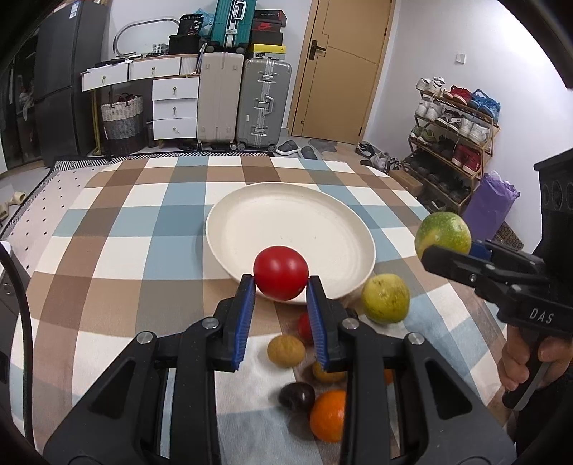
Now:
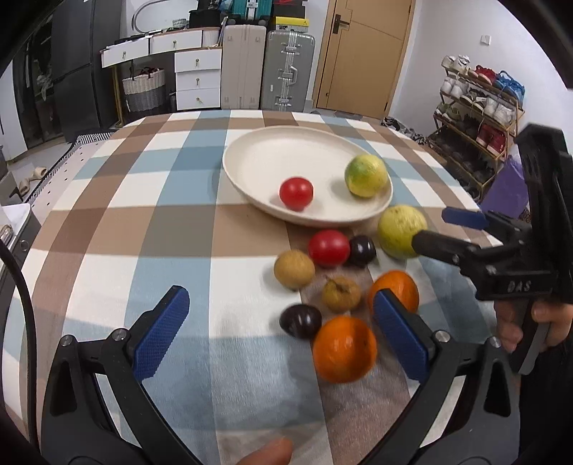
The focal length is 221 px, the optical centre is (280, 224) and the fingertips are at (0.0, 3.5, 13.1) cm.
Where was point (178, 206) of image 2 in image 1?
[166, 282]
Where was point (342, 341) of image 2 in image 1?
[335, 415]
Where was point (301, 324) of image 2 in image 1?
[297, 401]
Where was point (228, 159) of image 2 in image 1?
[211, 227]
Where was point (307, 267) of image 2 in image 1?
[298, 351]
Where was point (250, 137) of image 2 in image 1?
[231, 198]
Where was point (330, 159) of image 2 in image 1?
[313, 219]
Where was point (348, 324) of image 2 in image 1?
[339, 400]
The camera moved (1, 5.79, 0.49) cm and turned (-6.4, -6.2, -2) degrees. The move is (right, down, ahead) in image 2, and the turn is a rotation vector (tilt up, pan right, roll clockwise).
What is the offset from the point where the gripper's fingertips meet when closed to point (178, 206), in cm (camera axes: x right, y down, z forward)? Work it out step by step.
Match in image 1: (166, 282)
Lens distortion: too large to triangulate
Depth ≈ 24.0 cm
Right of the camera ≈ -12.0 cm
Down from the camera ≈ -2.1 cm
Offset = (right, down, depth) − fingertips = (-12.0, -2.1, 24.0) − (0.0, 3.5, 13.1) = (-12.0, -5.6, 10.9) cm
Is that point where the fingertips would close? no
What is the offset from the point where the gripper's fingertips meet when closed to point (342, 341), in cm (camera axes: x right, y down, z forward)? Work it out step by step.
Match in image 1: (335, 415)
Lens distortion: too large to triangulate
Depth ≈ 12.2 cm
Right of the camera ≈ 4.0 cm
Down from the camera ≈ 7.4 cm
Offset = (right, down, depth) − fingertips = (4.0, 7.4, 12.2) − (0.0, 3.5, 13.1) = (4.0, 3.9, -0.9) cm
Is that point where the fingertips would close? no
